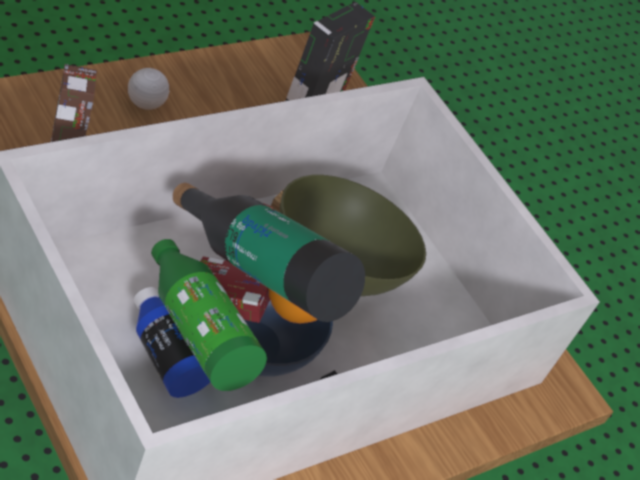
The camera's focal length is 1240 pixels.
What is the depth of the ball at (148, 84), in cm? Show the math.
Physical size: about 5.6 cm
Opposite edges: (148, 68), (148, 109)
Apparent size = 109 - 68 = 41 px
Depth = focal length * physical size / apparent size = 1240 * 5.6 / 41 = 169.4 cm
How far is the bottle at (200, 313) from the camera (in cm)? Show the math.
Physical size: about 6.2 cm
Opposite edges: (178, 328), (227, 296)
Apparent size = sqrt((227 - 178)^2 + (328 - 296)^2) = 59 px
Depth = focal length * physical size / apparent size = 1240 * 6.2 / 59 = 130.3 cm
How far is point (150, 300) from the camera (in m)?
1.445
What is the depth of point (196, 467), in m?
1.259
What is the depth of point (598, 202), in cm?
338.9
